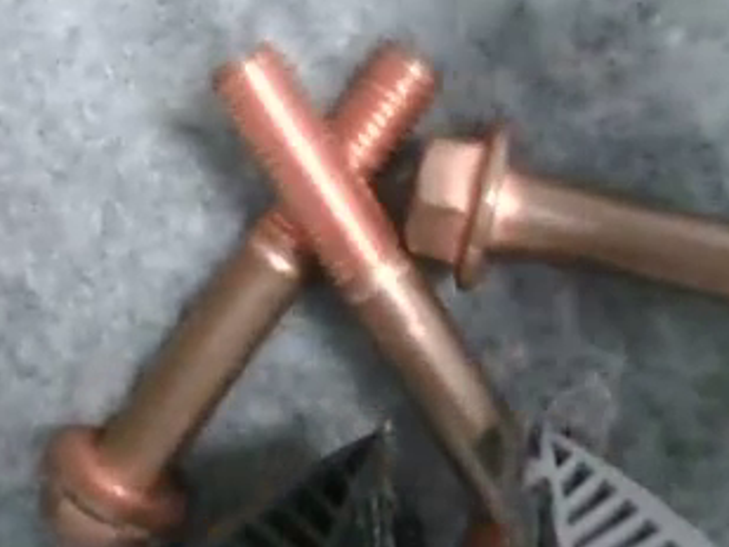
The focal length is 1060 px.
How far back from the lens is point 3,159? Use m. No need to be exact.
0.14 metres.
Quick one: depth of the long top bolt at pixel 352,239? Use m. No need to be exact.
0.12 metres.
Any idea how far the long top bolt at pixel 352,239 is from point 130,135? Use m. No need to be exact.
0.03 metres.
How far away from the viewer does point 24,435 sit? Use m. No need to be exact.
0.15 metres.
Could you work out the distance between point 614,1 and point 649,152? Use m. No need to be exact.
0.02 metres.
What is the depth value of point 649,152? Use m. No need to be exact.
0.13 metres.
